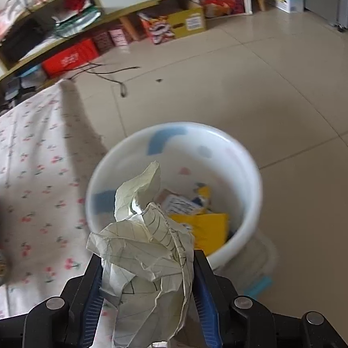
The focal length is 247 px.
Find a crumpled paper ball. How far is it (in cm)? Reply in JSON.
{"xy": [148, 265], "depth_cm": 9.5}
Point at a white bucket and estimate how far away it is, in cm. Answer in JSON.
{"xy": [244, 169], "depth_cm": 25.3}
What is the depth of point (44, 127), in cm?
36.2
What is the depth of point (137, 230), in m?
0.108
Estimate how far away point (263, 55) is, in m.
0.781
